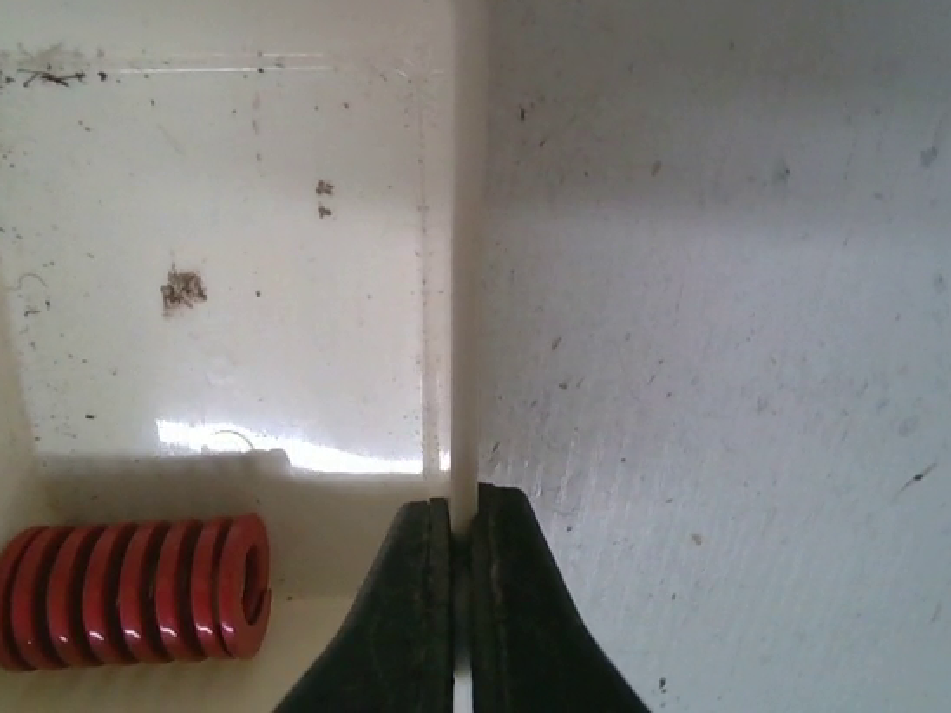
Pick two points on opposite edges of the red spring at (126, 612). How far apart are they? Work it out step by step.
Actual span ≈ 2.8 cm
Edges: (122, 523), (129, 664)
Span in pixels = √((129 - 122)² + (664 - 523)²) = 141 px
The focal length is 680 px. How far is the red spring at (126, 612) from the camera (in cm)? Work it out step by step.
Depth = focal length · actual span / span in pixels = 680 · 2.8 / 141 = 13.5 cm
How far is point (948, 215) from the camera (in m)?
0.144
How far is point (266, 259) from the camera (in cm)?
14.2
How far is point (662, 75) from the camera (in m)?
0.134
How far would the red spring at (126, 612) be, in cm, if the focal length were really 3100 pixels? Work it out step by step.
Depth = focal length · actual span / span in pixels = 3100 · 2.8 / 141 = 61.6 cm
